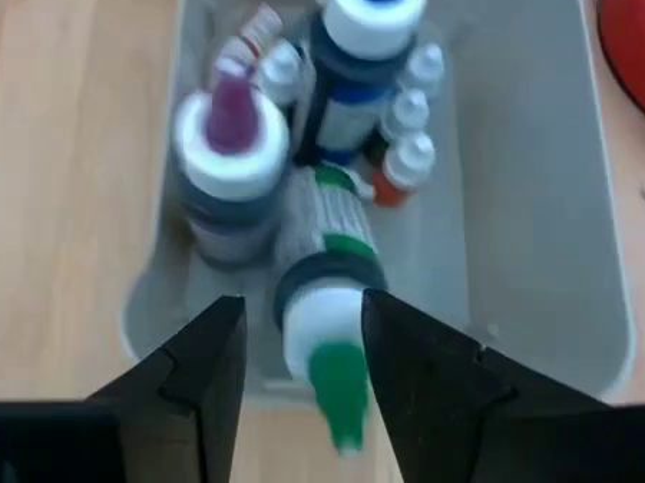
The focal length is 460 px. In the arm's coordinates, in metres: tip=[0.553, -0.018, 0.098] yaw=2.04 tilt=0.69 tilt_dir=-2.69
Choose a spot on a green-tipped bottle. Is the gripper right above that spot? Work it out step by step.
Green-tipped bottle: at (328, 304)
Spot straight below the gripper: (302, 311)
Error right in the image ~ 0.008 m
Error up in the image ~ 0.002 m
Image right, in the arm's axes = (cos(yaw), sin(yaw)) = (cos(2.04), sin(2.04)) = (-0.452, 0.892)
Image up, in the arm's axes = (-sin(yaw), cos(yaw)) = (-0.892, -0.452)
Move = error right * image right + error up * image up = 0.008 * (-0.452, 0.892) + 0.002 * (-0.892, -0.452) = (-0.005, 0.006) m
New position = tip + move = (0.553, -0.018) + (-0.005, 0.006) = (0.548, -0.012) m
Length of the move = sqrt((-0.005)**2 + 0.006**2) = 0.008 m
Lined up (within 0.02 m)? 0.008 < 0.02, so yes
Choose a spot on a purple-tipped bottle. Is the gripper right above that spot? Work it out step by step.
Purple-tipped bottle: at (231, 169)
Spot straight below the gripper: (302, 311)
Error right in the image ~ -0.018 m
Error up in the image ~ 0.033 m
Image right, in the arm's axes = (cos(yaw), sin(yaw)) = (cos(2.04), sin(2.04)) = (-0.452, 0.892)
Image up, in the arm's axes = (-sin(yaw), cos(yaw)) = (-0.892, -0.452)
Move = error right * image right + error up * image up = -0.018 * (-0.452, 0.892) + 0.033 * (-0.892, -0.452) = (-0.021, -0.031) m
New position = tip + move = (0.553, -0.018) + (-0.021, -0.031) = (0.532, -0.049) m
Length of the move = sqrt((-0.021)**2 + (-0.031)**2) = 0.037 m
Lined up (within 0.02 m)? 0.037 >= 0.02, so no
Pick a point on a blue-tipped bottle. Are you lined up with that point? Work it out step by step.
Blue-tipped bottle: at (371, 32)
Spot straight below the gripper: (302, 311)
Error right in the image ~ 0.021 m
Error up in the image ~ 0.077 m
Image right, in the arm's axes = (cos(yaw), sin(yaw)) = (cos(2.04), sin(2.04)) = (-0.452, 0.892)
Image up, in the arm's axes = (-sin(yaw), cos(yaw)) = (-0.892, -0.452)
Move = error right * image right + error up * image up = 0.021 * (-0.452, 0.892) + 0.077 * (-0.892, -0.452) = (-0.078, -0.016) m
New position = tip + move = (0.553, -0.018) + (-0.078, -0.016) = (0.475, -0.034) m
Length of the move = sqrt((-0.078)**2 + (-0.016)**2) = 0.080 m
Lined up (within 0.02 m)? 0.080 >= 0.02, so no
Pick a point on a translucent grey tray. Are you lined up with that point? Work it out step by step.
Translucent grey tray: at (545, 225)
Spot straight below the gripper: (302, 311)
Error right in the image ~ 0.091 m
Error up in the image ~ 0.035 m
Image right, in the arm's axes = (cos(yaw), sin(yaw)) = (cos(2.04), sin(2.04)) = (-0.452, 0.892)
Image up, in the arm's axes = (-sin(yaw), cos(yaw)) = (-0.892, -0.452)
Move = error right * image right + error up * image up = 0.091 * (-0.452, 0.892) + 0.035 * (-0.892, -0.452) = (-0.072, 0.065) m
New position = tip + move = (0.553, -0.018) + (-0.072, 0.065) = (0.481, 0.047) m
Length of the move = sqrt((-0.072)**2 + 0.065**2) = 0.097 m
Lined up (within 0.02 m)? 0.097 >= 0.02, so no
